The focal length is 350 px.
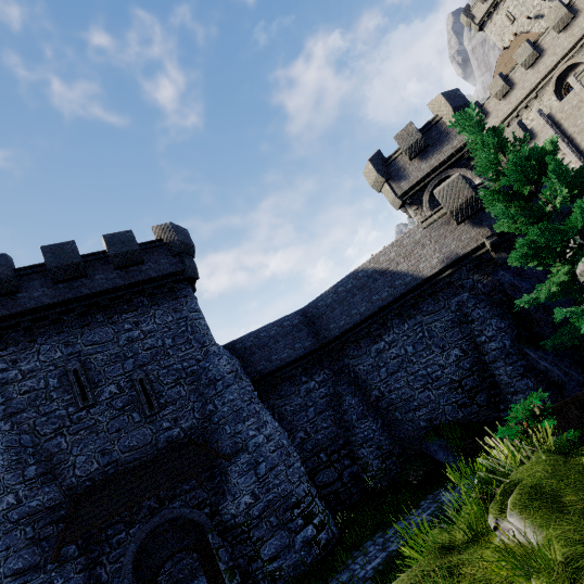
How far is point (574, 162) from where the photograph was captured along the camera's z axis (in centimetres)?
2581

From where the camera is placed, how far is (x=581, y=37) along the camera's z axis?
26641 millimetres

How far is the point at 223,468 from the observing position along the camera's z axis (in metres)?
15.0

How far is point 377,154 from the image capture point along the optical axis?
22479 mm

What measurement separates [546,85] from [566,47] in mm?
2764

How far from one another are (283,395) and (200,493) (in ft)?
21.4

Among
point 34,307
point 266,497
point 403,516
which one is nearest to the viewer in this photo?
point 403,516

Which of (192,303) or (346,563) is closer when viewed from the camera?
(346,563)

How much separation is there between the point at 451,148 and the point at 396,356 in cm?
1249

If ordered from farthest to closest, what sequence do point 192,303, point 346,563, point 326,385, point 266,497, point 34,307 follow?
point 326,385 > point 192,303 > point 34,307 > point 266,497 > point 346,563

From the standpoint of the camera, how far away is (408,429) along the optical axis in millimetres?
17924

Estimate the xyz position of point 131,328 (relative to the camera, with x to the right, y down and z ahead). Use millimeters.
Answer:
(-7490, 1740, 16847)

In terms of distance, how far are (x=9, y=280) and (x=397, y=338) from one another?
1796 centimetres

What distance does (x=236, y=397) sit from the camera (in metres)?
16.3

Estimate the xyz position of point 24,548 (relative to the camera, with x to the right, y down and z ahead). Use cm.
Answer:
(-880, 850, 1181)

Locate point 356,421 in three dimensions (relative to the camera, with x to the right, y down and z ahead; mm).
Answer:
(3535, 7022, 18384)

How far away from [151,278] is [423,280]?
13521 mm

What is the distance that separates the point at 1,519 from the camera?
39.6 ft

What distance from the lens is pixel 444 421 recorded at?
16883mm

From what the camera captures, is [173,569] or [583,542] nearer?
[583,542]

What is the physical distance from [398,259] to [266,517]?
13.1 m

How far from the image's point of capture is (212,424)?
15.8 metres

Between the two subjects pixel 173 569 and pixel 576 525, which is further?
pixel 173 569
